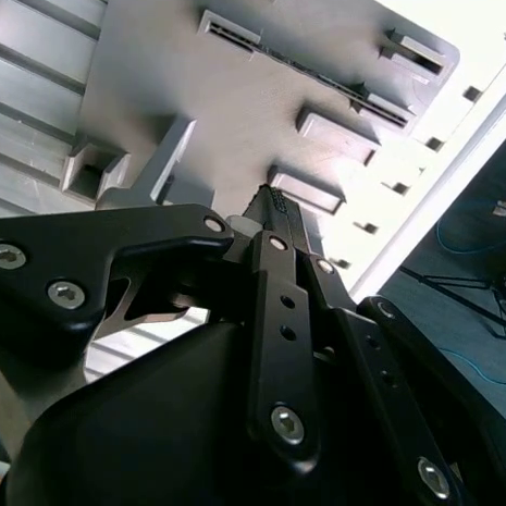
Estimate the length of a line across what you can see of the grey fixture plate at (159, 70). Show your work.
Real size ≈ 23.8 cm
Edge pixels: (84, 99), (432, 99)
Size in pixels = 432 − 84 = 348 px
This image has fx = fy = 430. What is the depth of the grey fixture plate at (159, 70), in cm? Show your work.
Depth = focal length × real size ÷ size in pixels = 430 × 23.8 ÷ 348 = 29.4 cm
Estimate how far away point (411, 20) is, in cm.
26.6
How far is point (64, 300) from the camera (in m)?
0.073
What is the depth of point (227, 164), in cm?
31.8
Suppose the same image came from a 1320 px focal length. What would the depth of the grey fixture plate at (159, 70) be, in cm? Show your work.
Depth = focal length × real size ÷ size in pixels = 1320 × 23.8 ÷ 348 = 90.3 cm
